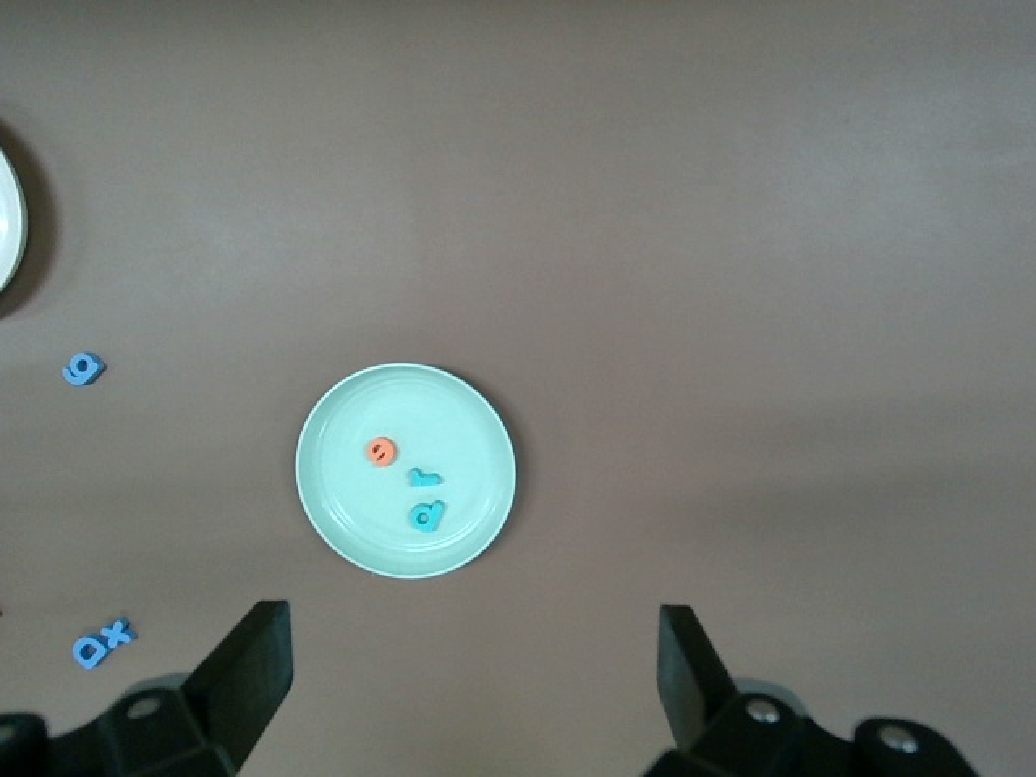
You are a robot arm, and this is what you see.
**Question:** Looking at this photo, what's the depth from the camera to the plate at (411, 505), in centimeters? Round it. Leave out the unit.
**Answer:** 58

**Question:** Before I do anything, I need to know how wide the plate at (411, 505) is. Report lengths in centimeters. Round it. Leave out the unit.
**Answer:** 20

